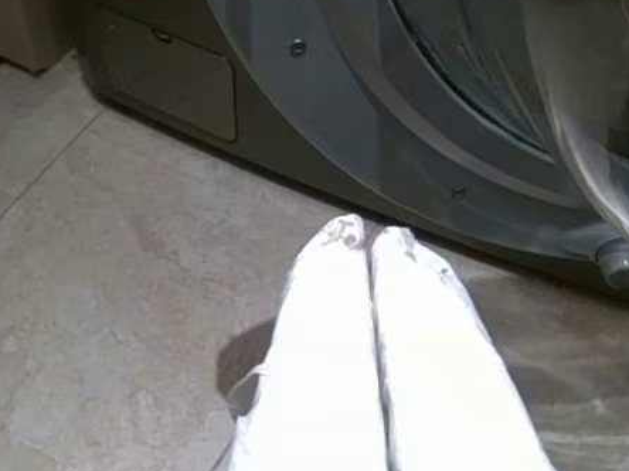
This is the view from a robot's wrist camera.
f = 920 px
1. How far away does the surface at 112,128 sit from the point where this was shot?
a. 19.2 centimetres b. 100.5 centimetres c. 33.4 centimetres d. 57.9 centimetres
b
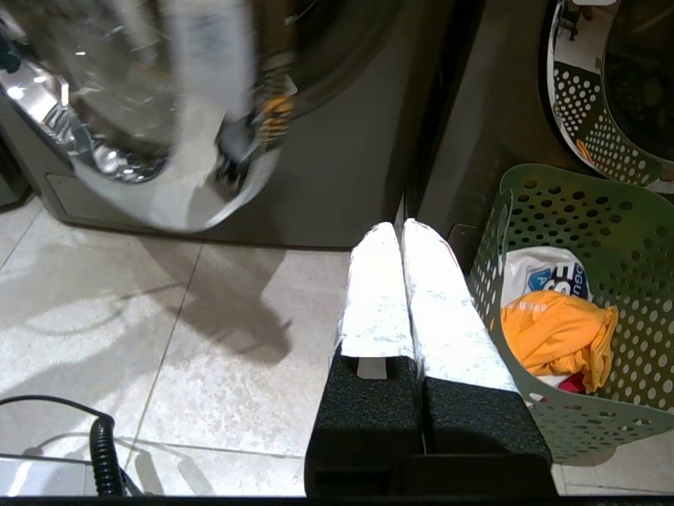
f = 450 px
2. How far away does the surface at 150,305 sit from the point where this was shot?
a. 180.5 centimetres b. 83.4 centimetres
b
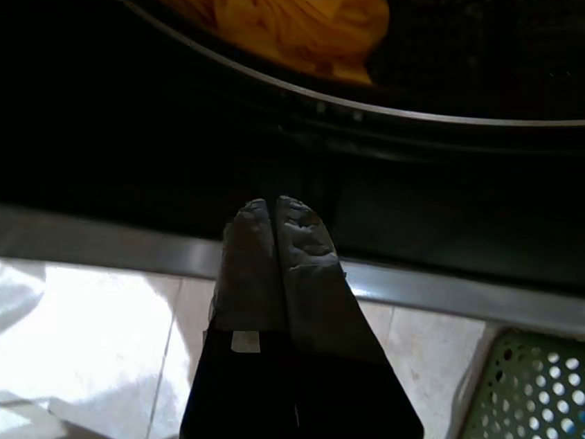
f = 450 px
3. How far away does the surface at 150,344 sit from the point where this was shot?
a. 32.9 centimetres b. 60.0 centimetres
b
